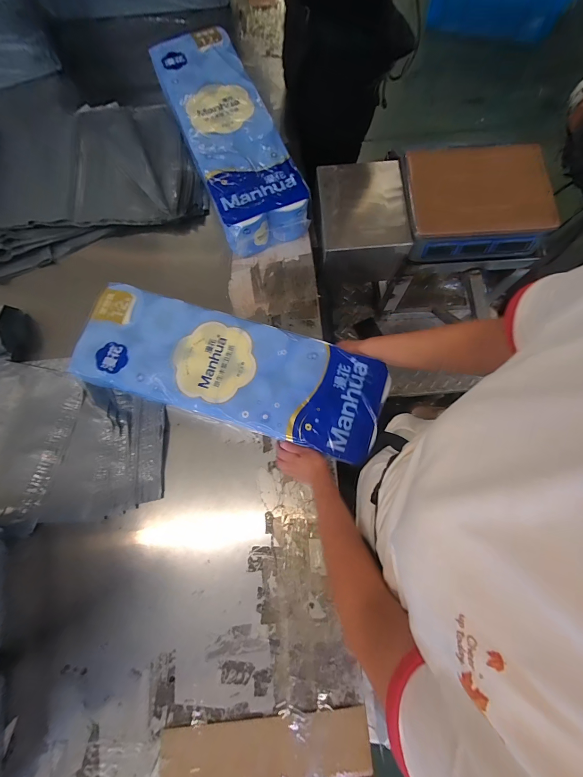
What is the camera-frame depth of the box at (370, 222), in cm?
83.1
